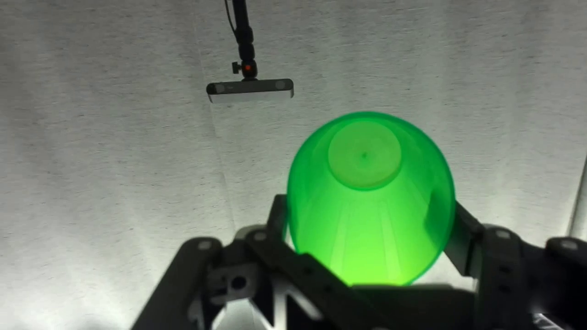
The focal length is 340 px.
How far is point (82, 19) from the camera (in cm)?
85.0
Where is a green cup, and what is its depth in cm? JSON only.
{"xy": [367, 213], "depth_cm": 16.8}
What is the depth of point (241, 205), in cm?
104.4
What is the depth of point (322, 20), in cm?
91.8
